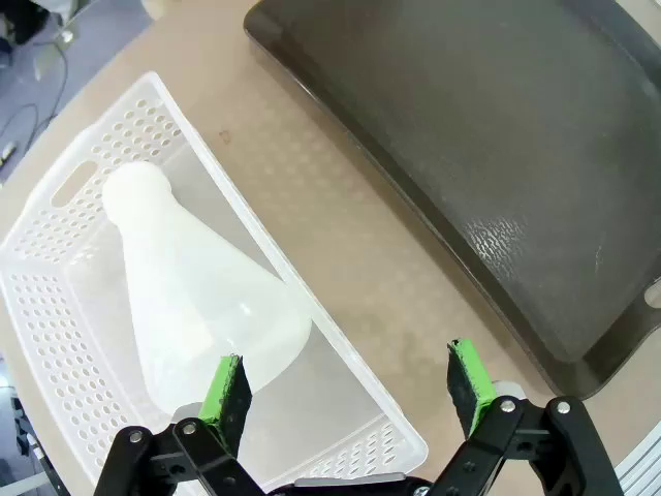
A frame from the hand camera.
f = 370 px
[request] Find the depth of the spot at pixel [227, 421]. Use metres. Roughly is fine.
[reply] About 0.11 m.
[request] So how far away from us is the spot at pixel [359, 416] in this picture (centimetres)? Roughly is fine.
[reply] About 24 cm.
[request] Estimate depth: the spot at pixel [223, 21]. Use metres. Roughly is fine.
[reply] About 0.30 m.
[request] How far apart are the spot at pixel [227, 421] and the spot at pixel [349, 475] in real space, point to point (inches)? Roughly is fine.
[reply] About 4 in.
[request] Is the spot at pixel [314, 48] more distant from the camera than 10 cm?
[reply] Yes.
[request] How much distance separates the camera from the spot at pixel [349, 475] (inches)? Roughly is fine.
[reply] About 7 in.
